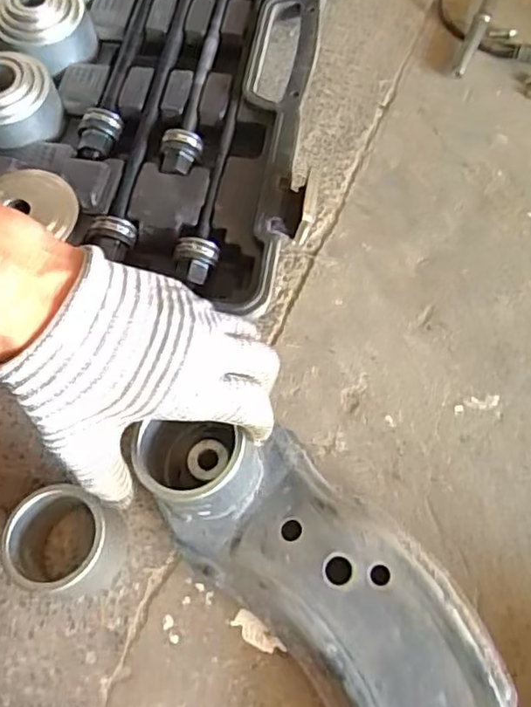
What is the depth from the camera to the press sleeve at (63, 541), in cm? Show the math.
Opposite edges: (0, 541), (127, 541)
Real size across the line of sight ~ 7.6 cm
Apparent size = 127 - 0 = 127 px
Focal length ~ 630 px
Distance from the camera = focal length * real size / apparent size = 630 * 7.6 / 127 = 37.7 cm
